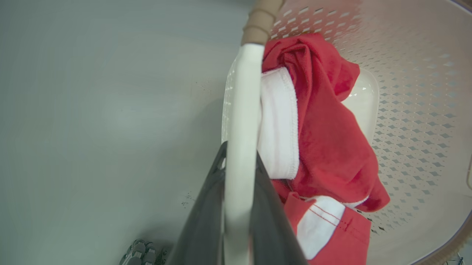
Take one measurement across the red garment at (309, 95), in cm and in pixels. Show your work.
Actual span ≈ 12.4 cm
Opposite edges: (295, 36), (333, 197)
Span in the image = √((333 − 295)² + (197 − 36)²) = 165 px
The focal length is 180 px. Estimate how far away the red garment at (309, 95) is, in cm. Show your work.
Depth = focal length × actual span / span in the image = 180 × 12.4 / 165 = 13.5 cm
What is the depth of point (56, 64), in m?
0.29
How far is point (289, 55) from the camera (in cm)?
13.4
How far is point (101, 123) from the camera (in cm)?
32.5
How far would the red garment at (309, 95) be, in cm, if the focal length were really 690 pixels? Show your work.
Depth = focal length × actual span / span in the image = 690 × 12.4 / 165 = 51.9 cm
